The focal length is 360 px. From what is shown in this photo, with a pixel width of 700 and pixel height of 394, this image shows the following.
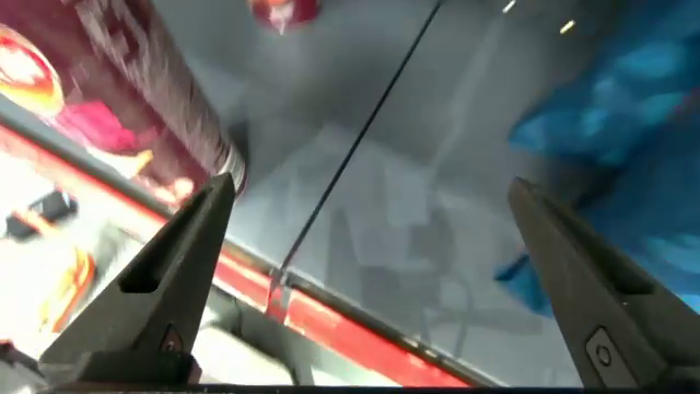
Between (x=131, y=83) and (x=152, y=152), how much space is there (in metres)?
0.041

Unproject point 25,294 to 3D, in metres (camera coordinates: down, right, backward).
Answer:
(0.308, -0.999, -1.104)

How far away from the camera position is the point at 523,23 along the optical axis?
1.100 feet

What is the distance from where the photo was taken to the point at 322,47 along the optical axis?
1.083 ft

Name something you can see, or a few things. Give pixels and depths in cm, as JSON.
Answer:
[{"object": "red strip", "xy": [362, 328], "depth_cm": 23.8}, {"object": "can", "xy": [131, 88], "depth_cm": 14.0}]

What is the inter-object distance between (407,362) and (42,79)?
236 millimetres

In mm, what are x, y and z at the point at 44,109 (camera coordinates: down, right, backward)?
(-31, -111, -130)

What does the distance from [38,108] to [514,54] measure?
1.141 ft

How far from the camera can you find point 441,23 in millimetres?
344

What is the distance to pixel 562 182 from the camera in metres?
0.280

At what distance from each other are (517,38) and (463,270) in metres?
0.230

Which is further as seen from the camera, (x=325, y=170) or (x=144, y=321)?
(x=325, y=170)

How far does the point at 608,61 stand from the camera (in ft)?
0.735

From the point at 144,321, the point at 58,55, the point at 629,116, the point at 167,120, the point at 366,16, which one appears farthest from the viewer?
the point at 366,16

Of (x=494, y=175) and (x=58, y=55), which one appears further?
(x=494, y=175)

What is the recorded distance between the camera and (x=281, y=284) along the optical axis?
0.810 ft

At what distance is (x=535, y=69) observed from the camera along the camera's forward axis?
32.1 centimetres

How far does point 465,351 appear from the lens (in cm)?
23.0
